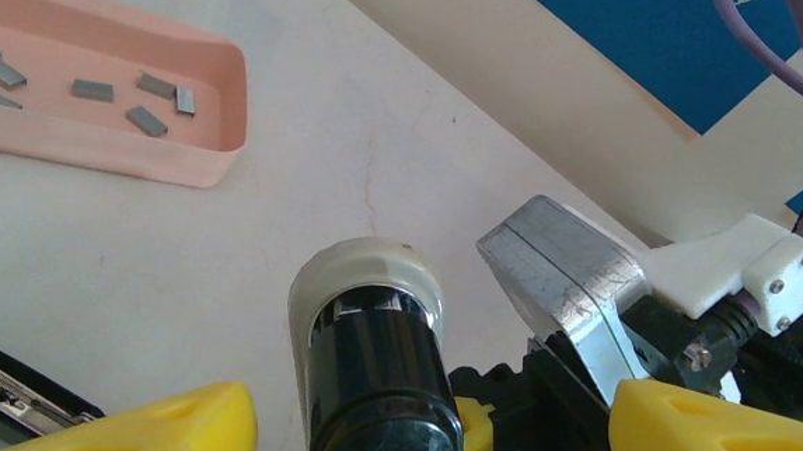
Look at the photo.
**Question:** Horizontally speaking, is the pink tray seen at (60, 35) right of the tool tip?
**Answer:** no

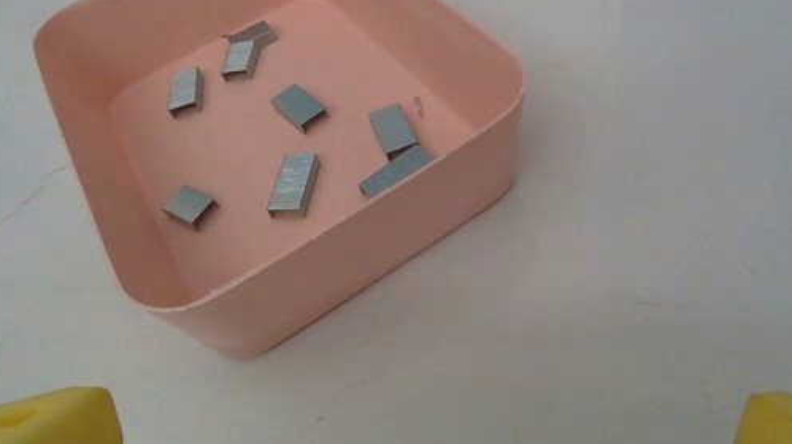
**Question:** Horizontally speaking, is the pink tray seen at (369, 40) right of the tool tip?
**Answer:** no

